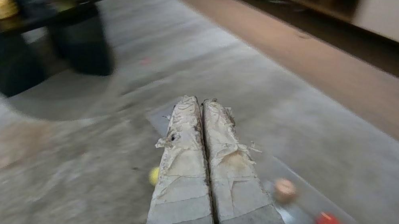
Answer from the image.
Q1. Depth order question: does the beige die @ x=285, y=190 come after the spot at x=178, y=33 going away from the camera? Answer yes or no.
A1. no

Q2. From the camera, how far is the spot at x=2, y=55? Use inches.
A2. 41.8 in

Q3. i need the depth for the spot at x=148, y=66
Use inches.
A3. 51.4 in

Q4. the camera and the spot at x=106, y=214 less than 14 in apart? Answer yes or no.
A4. no

